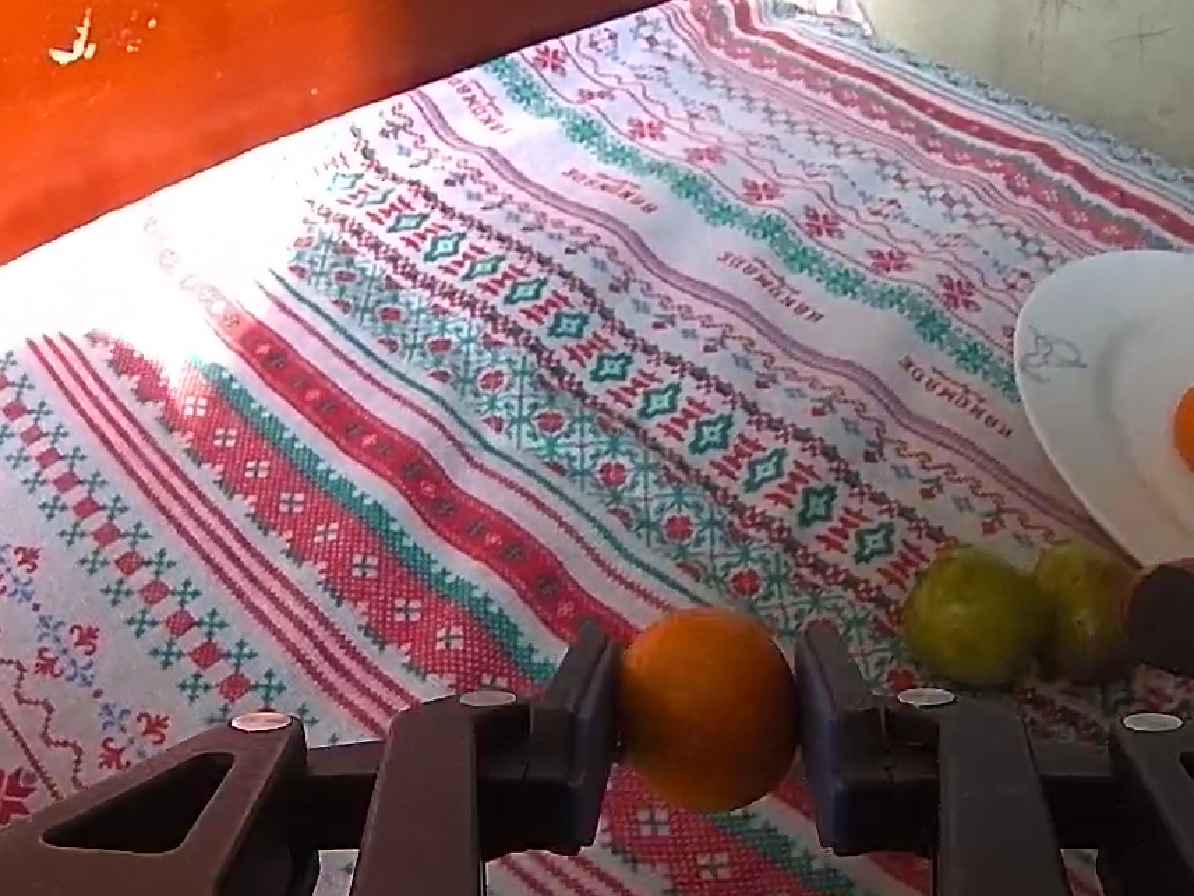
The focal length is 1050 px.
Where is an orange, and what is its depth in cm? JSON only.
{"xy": [709, 702], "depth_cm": 12.8}
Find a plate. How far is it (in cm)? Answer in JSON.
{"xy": [1127, 330], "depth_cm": 33.3}
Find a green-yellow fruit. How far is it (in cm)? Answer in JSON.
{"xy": [979, 620], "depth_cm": 21.5}
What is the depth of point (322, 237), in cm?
30.4
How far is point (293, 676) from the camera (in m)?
0.199
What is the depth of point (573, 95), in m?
0.403
